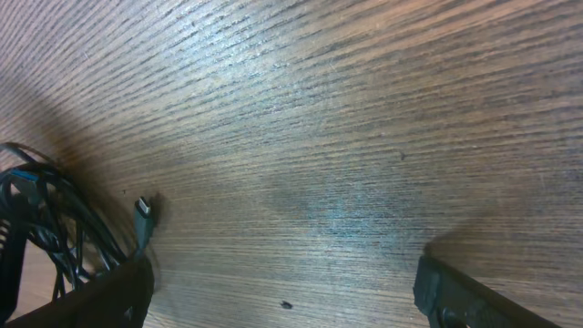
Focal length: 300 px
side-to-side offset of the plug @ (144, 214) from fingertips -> Something like 0.078 meters left.
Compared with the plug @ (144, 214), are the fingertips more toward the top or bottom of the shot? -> The fingertips are closer to the bottom edge than the plug @ (144, 214).
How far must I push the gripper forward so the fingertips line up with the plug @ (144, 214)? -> Roughly 0.060 meters.
